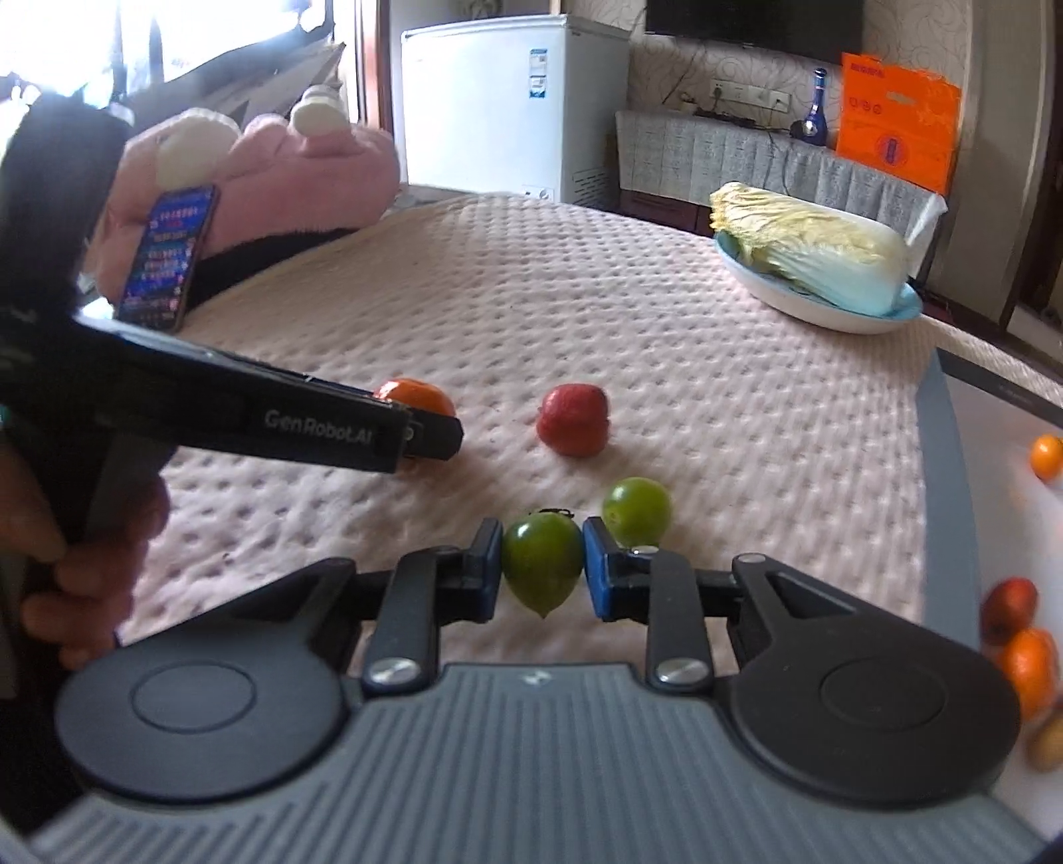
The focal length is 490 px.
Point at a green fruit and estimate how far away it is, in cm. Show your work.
Position in the image: (636, 508)
Opposite edges: (602, 512), (671, 512)
Span in pixels = 671 - 602 = 69 px
Real span: about 2.7 cm
Depth = focal length * real span / span in pixels = 490 * 2.7 / 69 = 19.2 cm
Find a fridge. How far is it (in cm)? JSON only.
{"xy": [507, 103], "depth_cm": 158.9}
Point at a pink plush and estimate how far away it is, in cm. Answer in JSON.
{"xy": [282, 181], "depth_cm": 38.7}
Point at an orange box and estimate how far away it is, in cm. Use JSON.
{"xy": [898, 115], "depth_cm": 100.7}
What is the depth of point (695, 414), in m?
0.258
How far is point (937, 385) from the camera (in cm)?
22.5
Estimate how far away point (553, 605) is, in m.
0.127
